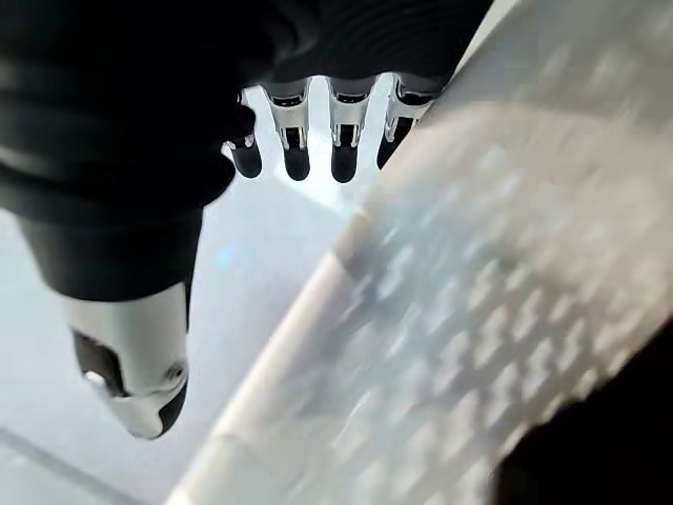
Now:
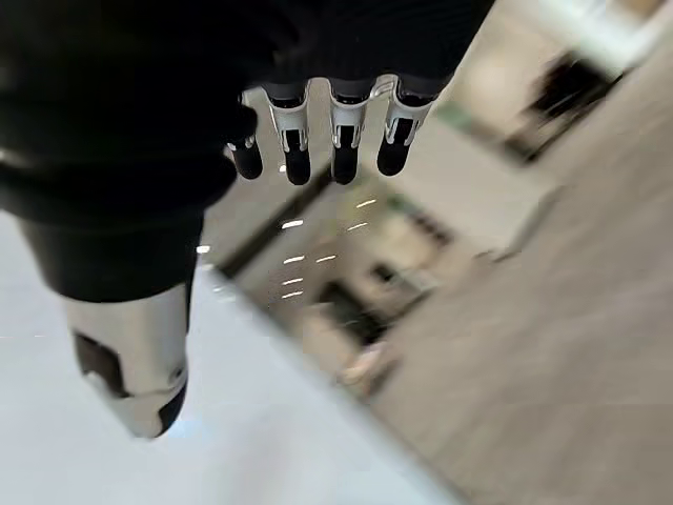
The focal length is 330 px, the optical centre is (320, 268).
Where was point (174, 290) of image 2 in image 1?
on the gripper
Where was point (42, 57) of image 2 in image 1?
on the gripper
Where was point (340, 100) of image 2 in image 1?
on the gripper
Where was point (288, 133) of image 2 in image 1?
on the gripper
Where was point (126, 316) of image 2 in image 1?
on the gripper
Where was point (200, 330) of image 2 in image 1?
hidden
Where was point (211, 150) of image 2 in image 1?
on the gripper
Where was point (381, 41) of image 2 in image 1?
on the gripper
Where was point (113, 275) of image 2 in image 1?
on the gripper
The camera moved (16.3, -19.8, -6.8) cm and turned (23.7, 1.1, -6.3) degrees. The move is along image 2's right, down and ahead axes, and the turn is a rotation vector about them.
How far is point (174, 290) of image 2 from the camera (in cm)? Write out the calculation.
In image 1: it moves with the camera, so can't triangulate
Depth ≈ 6.3 cm
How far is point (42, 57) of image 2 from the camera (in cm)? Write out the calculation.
In image 1: it moves with the camera, so can't triangulate
Depth ≈ 3.6 cm
